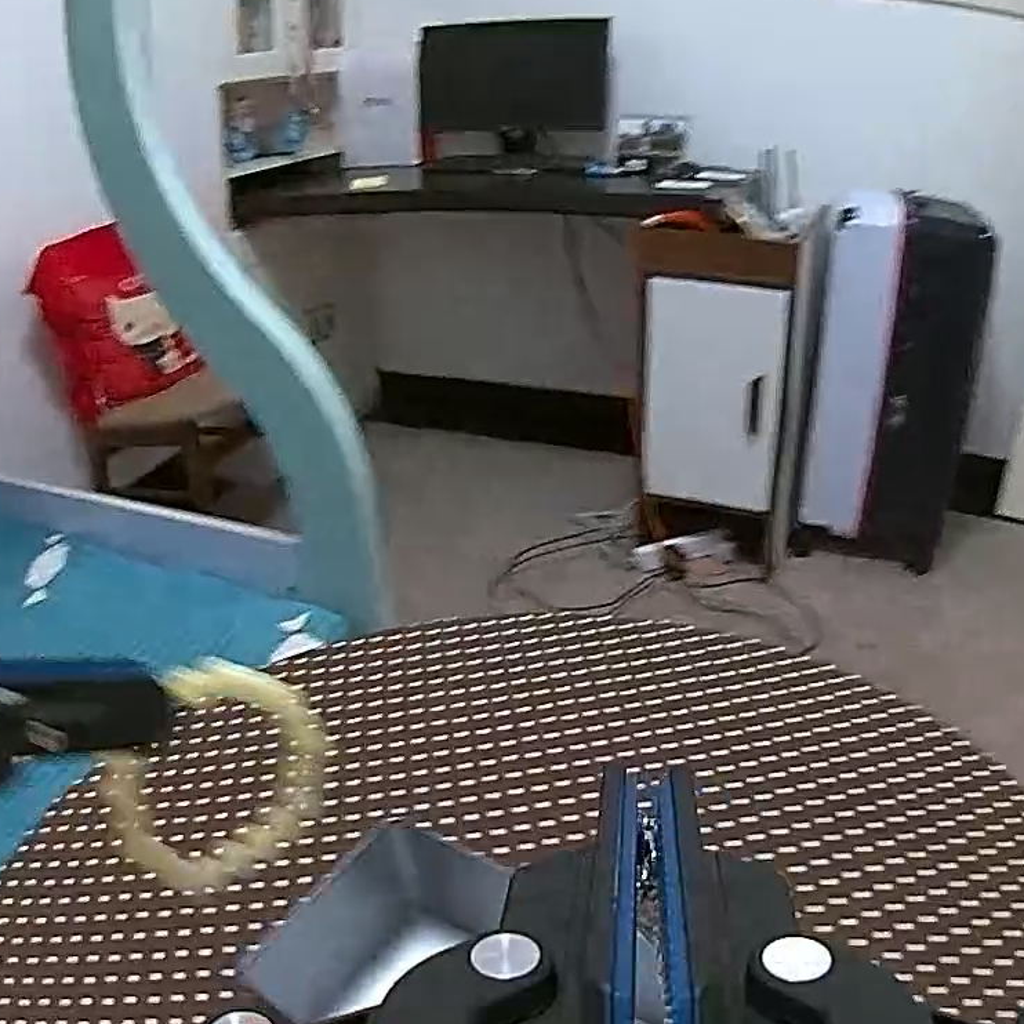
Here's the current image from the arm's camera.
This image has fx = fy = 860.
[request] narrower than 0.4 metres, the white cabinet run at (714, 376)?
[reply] Yes.
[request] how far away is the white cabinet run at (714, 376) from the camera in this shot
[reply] The white cabinet run at (714, 376) lies at roughly 161.3 centimetres from the camera.
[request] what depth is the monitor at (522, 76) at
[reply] The monitor at (522, 76) appears at a camera distance of 185.5 centimetres.
